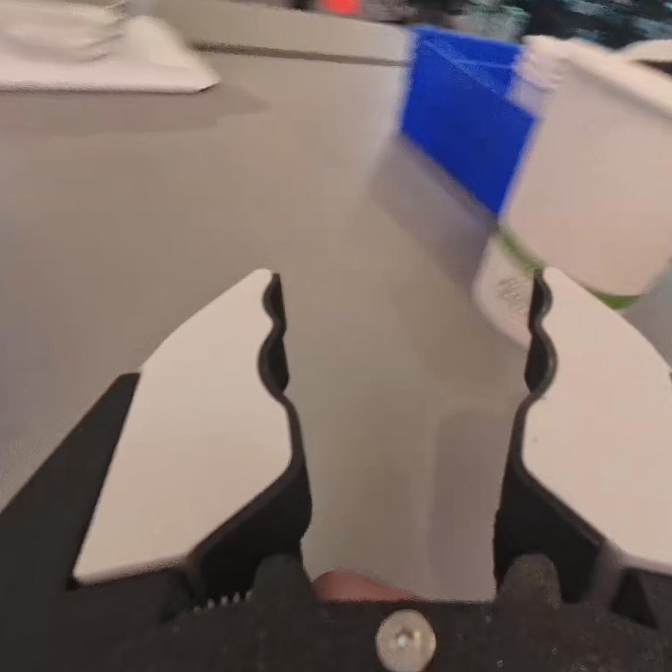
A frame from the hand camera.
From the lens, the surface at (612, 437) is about 7.1 cm away.
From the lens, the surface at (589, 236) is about 16.6 cm away.
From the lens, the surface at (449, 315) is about 33.0 cm away.
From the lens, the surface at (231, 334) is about 10.4 cm away.
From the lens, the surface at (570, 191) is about 16.2 cm away.
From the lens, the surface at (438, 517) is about 23.0 cm away.
